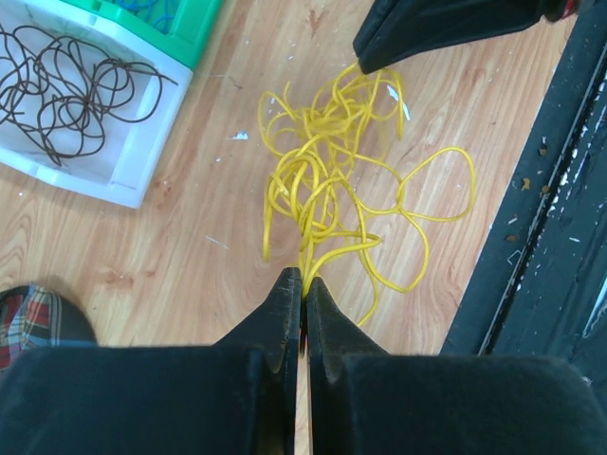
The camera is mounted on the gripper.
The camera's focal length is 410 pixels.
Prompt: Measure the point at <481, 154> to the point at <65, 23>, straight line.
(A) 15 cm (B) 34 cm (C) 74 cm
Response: B

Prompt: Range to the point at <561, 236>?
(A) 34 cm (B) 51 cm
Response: A

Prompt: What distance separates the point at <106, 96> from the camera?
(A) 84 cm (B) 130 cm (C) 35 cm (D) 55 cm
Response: C

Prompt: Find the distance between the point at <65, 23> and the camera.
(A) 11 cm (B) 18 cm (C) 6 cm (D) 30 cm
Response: D

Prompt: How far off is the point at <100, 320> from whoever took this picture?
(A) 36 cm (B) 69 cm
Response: A

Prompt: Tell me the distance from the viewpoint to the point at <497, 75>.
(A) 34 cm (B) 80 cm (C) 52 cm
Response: A

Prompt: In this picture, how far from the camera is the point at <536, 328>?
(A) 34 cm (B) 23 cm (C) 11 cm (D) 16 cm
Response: A

